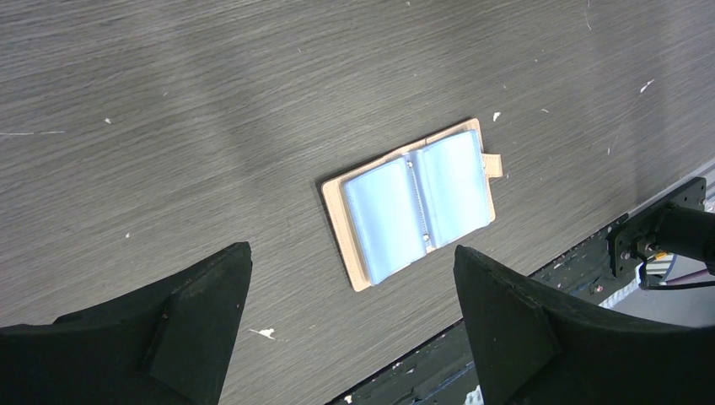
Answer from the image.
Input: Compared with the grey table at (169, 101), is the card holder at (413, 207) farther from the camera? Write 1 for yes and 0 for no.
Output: 1
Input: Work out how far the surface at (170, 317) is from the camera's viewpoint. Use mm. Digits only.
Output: 84
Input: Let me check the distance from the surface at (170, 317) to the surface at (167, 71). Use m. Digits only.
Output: 0.193
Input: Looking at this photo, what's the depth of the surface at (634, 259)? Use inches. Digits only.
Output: 19.0
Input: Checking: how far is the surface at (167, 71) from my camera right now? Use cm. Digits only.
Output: 22.5
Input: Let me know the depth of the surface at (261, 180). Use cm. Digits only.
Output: 26.5
